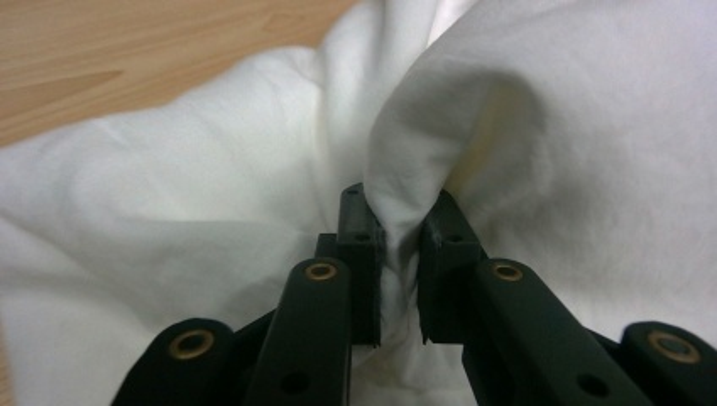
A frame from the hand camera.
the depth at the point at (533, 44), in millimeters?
86mm.

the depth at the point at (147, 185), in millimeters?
103mm.

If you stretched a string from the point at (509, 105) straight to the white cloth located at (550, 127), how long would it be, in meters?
0.011m.

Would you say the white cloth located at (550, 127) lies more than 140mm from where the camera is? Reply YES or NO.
NO.

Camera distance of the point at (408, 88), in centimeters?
9.2cm.

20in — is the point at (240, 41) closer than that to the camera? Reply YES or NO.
YES.

